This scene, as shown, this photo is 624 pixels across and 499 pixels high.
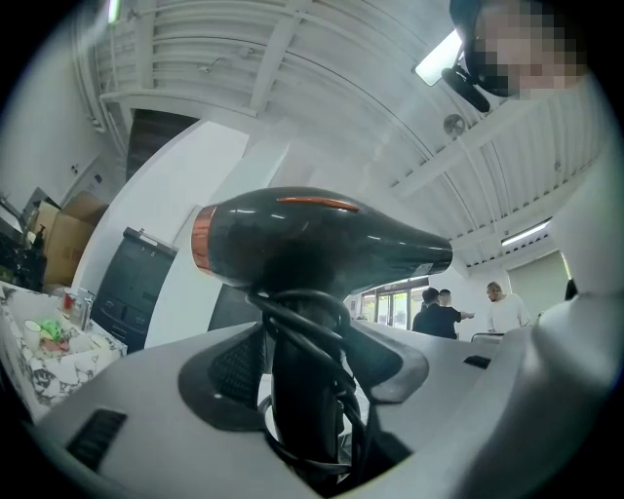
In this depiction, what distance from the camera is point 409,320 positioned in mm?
4465

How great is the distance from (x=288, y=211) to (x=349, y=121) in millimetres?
1712

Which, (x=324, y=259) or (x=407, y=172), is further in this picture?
(x=407, y=172)

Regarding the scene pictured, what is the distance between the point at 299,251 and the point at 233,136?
186.0 centimetres

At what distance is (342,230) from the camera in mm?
91

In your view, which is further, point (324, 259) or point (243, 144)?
point (243, 144)

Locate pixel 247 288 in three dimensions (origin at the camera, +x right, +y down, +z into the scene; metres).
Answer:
(-0.046, 0.029, 0.099)

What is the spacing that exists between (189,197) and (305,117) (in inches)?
64.30

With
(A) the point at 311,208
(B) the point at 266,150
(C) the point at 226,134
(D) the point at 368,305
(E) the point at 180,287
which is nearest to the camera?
(A) the point at 311,208

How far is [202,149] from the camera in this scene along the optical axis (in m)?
1.210

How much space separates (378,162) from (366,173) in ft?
0.696

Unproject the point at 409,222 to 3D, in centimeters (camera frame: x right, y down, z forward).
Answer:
(147.2, -40.0, 193.7)

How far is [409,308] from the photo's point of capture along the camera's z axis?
4665mm

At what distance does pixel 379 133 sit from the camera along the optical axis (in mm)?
1203

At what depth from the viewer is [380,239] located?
3.75 inches

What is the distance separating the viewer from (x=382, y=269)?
0.325 ft

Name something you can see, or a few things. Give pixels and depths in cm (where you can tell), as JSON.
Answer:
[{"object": "hair dryer", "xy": [321, 240], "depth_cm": 8.9}, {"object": "handle", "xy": [304, 390]}]

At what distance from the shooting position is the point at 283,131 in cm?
109.9
